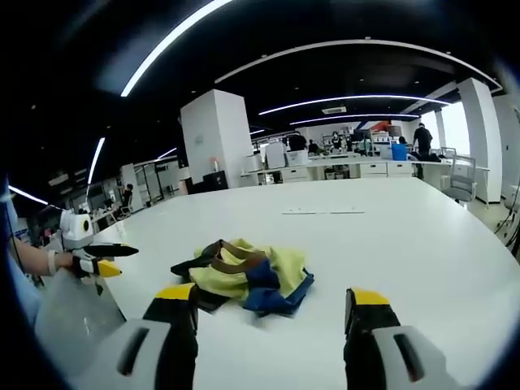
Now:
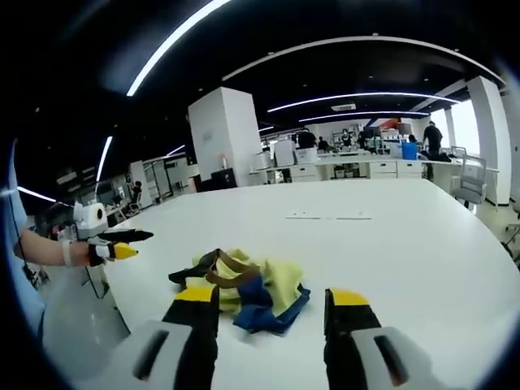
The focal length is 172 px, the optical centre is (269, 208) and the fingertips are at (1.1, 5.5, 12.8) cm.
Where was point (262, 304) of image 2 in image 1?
[271, 287]
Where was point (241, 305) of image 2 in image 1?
[248, 289]
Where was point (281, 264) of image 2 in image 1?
[284, 250]
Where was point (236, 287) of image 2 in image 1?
[243, 271]
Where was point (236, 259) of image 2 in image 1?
[240, 248]
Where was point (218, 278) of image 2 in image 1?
[225, 265]
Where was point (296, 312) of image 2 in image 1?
[303, 294]
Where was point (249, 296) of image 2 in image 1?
[257, 280]
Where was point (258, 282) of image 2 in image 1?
[265, 265]
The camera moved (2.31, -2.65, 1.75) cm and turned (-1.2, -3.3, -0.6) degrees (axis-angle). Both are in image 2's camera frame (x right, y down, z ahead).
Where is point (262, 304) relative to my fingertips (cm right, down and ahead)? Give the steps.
Match in image 1: (271, 287)
Lens distortion: too large to triangulate
Depth ≈ 21.9 cm
Right of the camera ≈ -0.9 cm
Down from the camera ≈ 13.8 cm
From the fingertips = (right, down, depth) - fingertips = (-0.9, 13.8, 21.9) - (1.1, 5.5, 12.8) = (-2.0, 8.3, 9.1) cm
If I closed now, would that point be between the fingertips? no
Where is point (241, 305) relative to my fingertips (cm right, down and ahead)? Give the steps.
Match in image 1: (248, 289)
Lens distortion: too large to triangulate
Depth ≈ 22.8 cm
Right of the camera ≈ -4.2 cm
Down from the camera ≈ 14.5 cm
From the fingertips = (right, down, depth) - fingertips = (-4.2, 14.5, 22.8) - (1.1, 5.5, 12.8) = (-5.3, 9.0, 10.0) cm
If I closed now, would that point be between the fingertips? no
